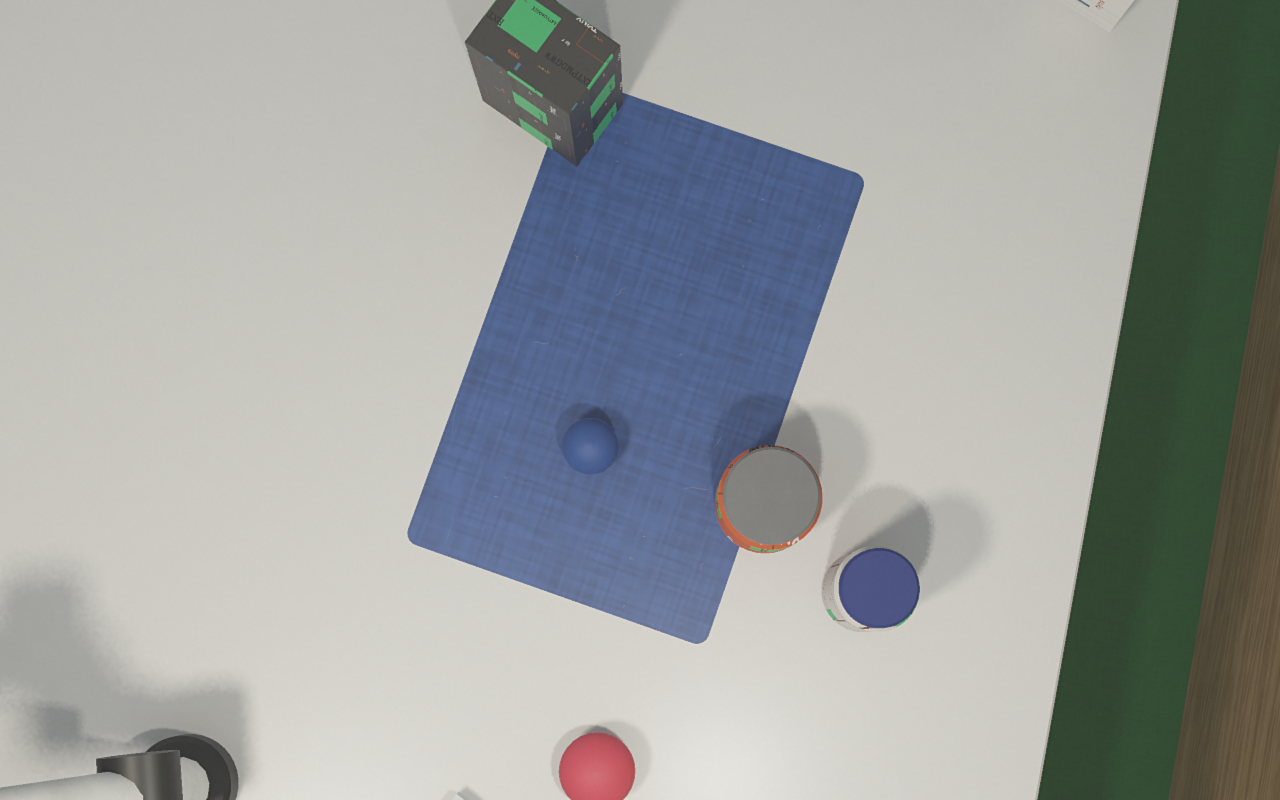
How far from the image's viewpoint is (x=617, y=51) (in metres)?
1.414

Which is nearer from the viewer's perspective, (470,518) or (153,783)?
(153,783)

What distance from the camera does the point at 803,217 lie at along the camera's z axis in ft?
5.103

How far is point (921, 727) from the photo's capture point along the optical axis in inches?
59.48

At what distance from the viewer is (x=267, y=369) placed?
154.4cm

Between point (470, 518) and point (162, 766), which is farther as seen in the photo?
point (470, 518)

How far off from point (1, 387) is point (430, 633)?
381 mm

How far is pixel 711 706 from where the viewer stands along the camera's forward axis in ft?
4.965

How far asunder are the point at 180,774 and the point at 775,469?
1.518ft

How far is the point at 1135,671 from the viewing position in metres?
2.158

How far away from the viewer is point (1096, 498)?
2.179 m

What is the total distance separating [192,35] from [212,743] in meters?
0.548

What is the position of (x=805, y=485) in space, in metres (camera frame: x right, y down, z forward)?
(0.118, 0.061, 1.436)

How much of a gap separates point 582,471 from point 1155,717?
3.032ft

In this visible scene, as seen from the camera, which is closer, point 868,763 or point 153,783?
point 153,783

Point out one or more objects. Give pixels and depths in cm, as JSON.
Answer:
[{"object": "jar", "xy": [871, 589], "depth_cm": 139.5}]

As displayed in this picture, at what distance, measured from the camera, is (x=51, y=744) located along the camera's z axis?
1.512 metres

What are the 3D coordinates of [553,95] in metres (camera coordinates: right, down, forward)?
(-0.060, -0.213, 1.404)
